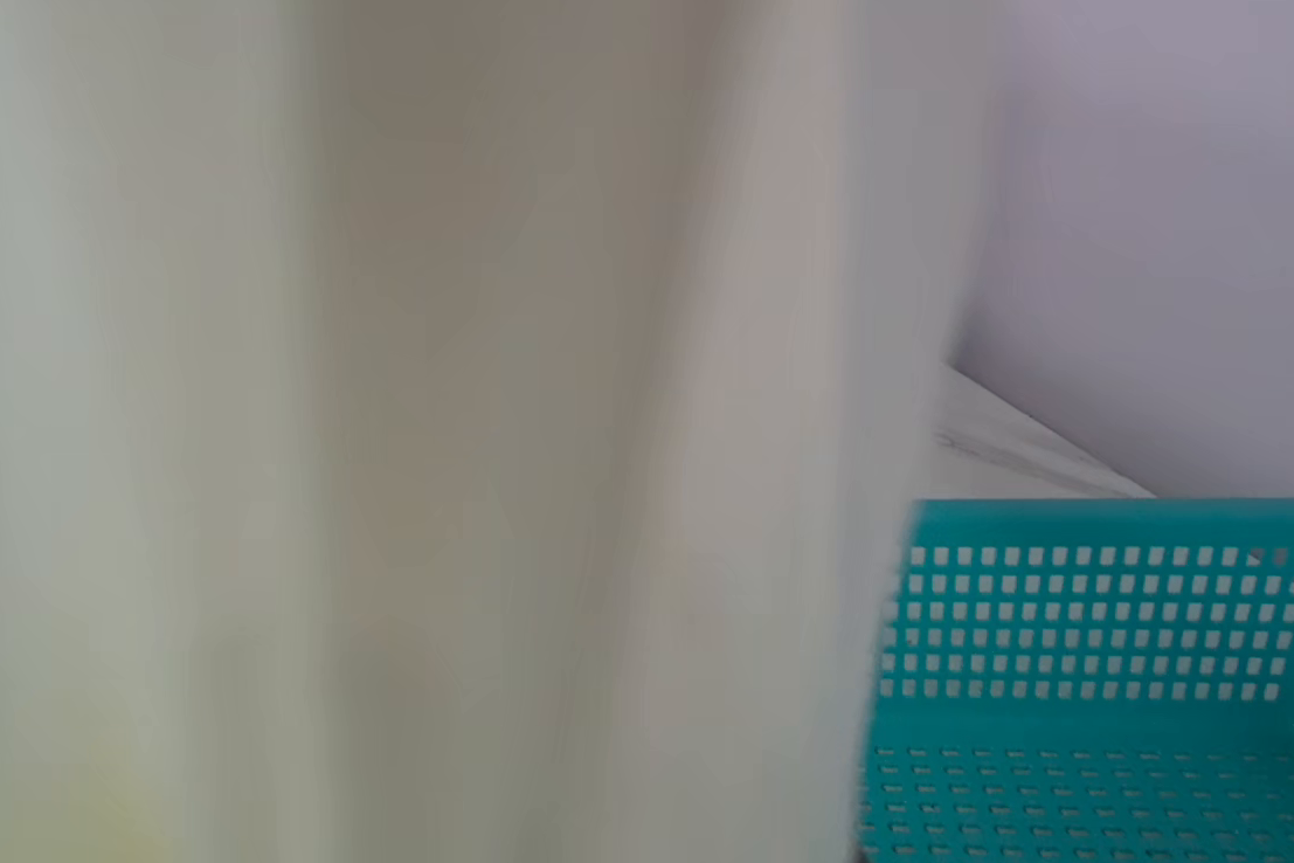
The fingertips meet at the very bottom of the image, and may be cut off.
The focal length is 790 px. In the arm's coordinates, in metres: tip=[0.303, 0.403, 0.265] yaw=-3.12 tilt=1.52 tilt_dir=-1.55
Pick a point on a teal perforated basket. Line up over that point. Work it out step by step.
Teal perforated basket: pixel (1267, 810)
Going straight down, the gripper lands: below the image
Offset right in the image: about 0.256 m
Offset up in the image: about 0.155 m
Image right, in the arm's axes = (cos(yaw), sin(yaw)) = (cos(-3.12), sin(-3.12)) = (-1.000, -0.022)
Image up, in the arm's axes = (-sin(yaw), cos(yaw)) = (0.022, -1.000)
Move = offset right * image right + offset up * image up = 0.256 * (-1.000, -0.022) + 0.155 * (0.022, -1.000) = (-0.253, -0.161) m
New position = tip + move = (0.303, 0.403) + (-0.253, -0.161) = (0.050, 0.242) m
Distance to move = sqrt((-0.253)^2 + (-0.161)^2) = 0.300 m
Already lined up (within 0.02 m)? 0.300 >= 0.02, so no
